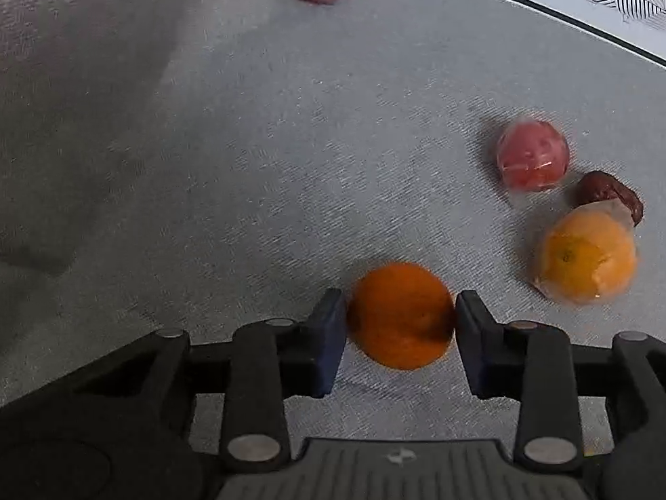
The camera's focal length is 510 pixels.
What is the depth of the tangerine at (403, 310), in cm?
16.4
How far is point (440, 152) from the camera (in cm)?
21.6
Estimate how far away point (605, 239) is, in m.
0.181
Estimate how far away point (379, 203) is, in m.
0.200
